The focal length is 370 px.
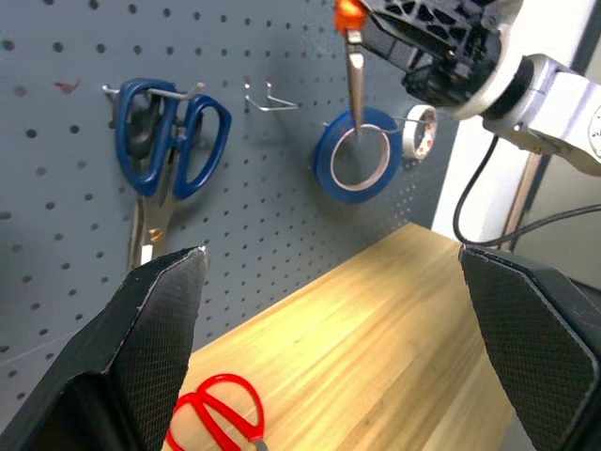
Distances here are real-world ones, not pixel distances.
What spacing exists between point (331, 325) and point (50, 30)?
1.285 ft

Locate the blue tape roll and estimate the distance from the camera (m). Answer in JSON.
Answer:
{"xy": [356, 168], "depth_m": 0.494}

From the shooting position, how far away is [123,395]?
0.200 feet

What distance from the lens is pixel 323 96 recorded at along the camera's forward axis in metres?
0.394

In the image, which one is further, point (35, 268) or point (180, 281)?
point (35, 268)

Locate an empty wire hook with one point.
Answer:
[266,98]

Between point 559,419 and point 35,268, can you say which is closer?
point 559,419

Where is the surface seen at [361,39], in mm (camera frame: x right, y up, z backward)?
(40, 119, -231)

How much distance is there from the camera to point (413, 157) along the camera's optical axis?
0.571 metres

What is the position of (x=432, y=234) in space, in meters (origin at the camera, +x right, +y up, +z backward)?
(0.260, -0.011, -0.708)

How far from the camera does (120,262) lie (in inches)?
11.62

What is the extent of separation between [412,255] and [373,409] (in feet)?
1.064

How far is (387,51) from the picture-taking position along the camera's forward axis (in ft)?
0.836

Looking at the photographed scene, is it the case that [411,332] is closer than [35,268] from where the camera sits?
No

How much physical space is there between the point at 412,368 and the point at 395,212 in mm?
306

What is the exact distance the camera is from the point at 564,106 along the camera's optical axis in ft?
0.787

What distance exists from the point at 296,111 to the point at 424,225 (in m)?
0.497

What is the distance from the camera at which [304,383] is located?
0.386 m

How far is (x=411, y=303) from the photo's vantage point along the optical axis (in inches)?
20.22
